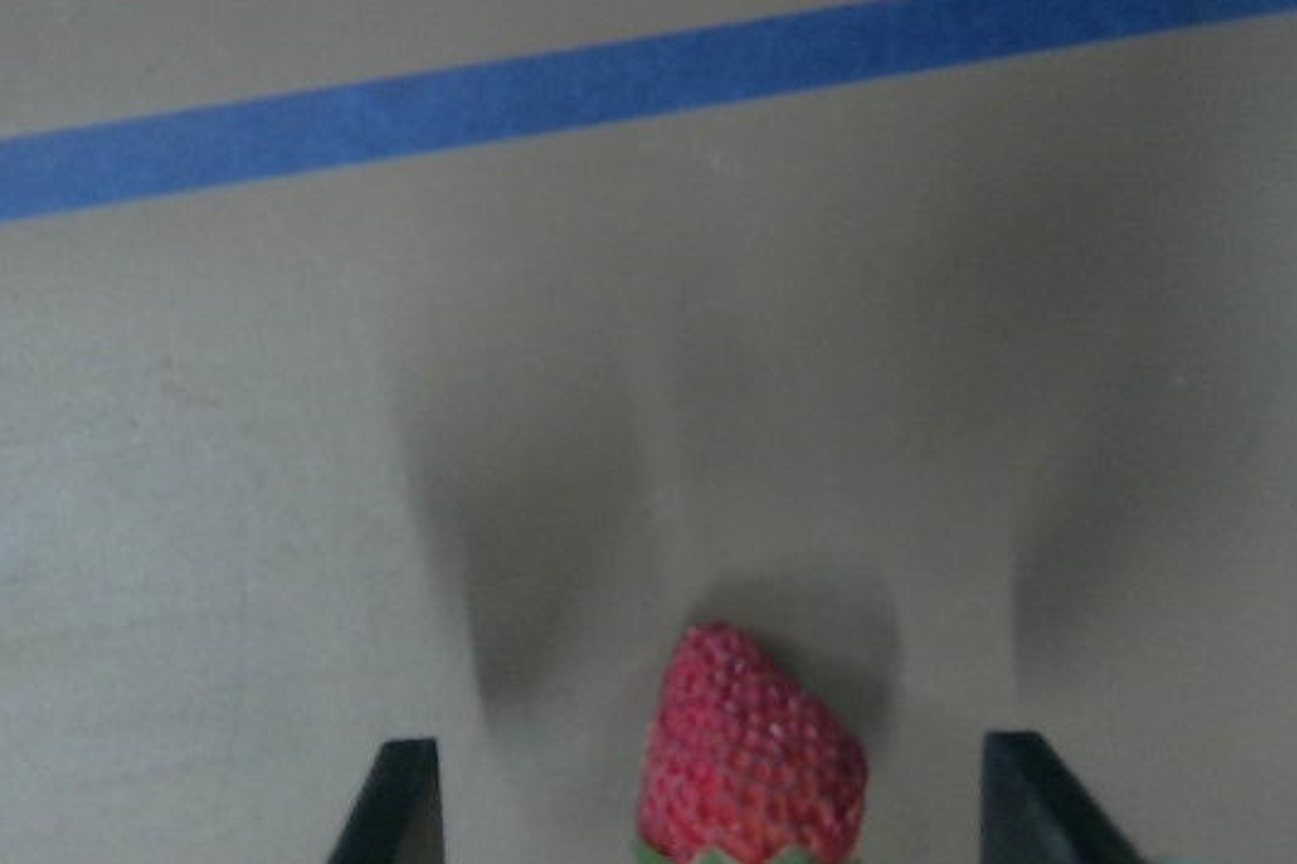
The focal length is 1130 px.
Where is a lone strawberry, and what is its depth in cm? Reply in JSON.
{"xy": [755, 772], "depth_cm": 14.6}
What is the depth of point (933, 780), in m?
0.178
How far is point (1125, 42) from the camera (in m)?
0.153
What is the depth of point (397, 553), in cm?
16.0
